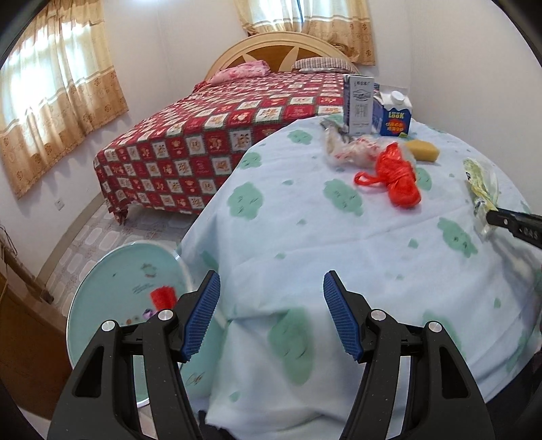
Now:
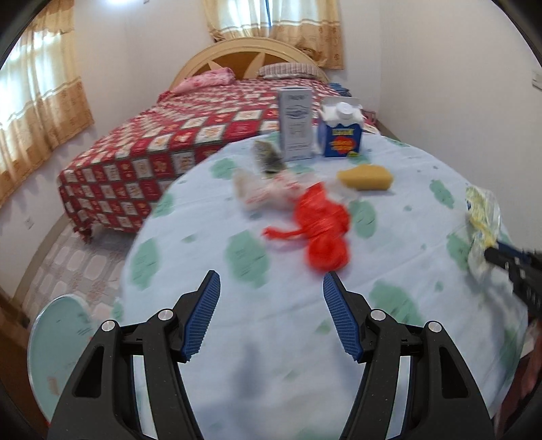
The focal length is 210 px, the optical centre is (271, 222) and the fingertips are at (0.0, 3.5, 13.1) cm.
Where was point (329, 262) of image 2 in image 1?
[409, 196]
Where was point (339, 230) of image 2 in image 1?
[412, 177]
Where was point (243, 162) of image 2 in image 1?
[315, 134]
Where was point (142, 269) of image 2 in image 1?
[244, 205]
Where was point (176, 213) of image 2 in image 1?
[267, 165]
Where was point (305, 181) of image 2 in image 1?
[380, 143]
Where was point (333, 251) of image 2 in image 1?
[412, 189]
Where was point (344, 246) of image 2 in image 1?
[417, 187]
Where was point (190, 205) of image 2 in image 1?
[279, 160]
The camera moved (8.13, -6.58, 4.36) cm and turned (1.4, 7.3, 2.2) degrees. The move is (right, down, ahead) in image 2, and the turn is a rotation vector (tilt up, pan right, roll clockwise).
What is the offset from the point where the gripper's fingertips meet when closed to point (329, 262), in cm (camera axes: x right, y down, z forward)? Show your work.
Match in image 1: (409, 196)
Lens distortion: too large to triangulate
Depth ~ 17.8 cm
Right of the camera ~ 5.2 cm
Down from the camera ~ 3.5 cm
From the fingertips = (right, down, depth) - fingertips = (5.2, 3.5, 17.8) - (0.0, 3.5, 13.1) = (5.2, 0.0, 4.7) cm
Would closing now pinch that exact spot? no
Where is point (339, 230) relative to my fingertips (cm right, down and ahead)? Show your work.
Match in image 1: (412, 177)
Lens distortion: too large to triangulate
Depth ~ 19.5 cm
Right of the camera ~ 6.6 cm
Down from the camera ~ 0.8 cm
From the fingertips = (right, down, depth) - fingertips = (6.6, 0.8, 19.5) - (0.0, 3.5, 13.1) = (6.6, -2.7, 6.4) cm
Would closing now pinch that exact spot? no
